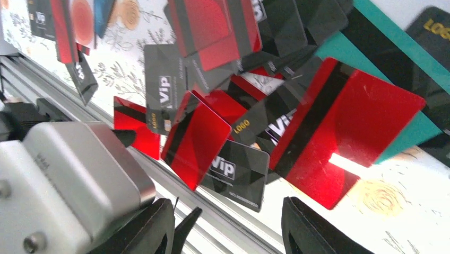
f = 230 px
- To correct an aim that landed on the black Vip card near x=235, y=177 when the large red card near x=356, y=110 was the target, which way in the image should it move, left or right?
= right
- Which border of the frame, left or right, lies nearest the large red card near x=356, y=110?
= right
